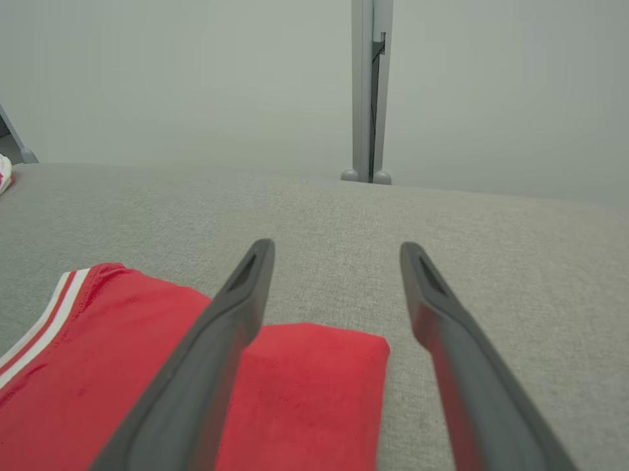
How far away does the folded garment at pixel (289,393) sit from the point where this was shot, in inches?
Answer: About 6.1 inches
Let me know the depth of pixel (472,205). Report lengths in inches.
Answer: About 13.2 inches
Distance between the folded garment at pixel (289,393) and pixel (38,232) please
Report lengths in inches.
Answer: About 13.2 inches
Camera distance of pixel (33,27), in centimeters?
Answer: About 71.9 centimeters
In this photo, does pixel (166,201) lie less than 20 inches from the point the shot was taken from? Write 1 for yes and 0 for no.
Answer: 1
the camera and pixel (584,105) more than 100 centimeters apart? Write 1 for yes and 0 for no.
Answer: 0
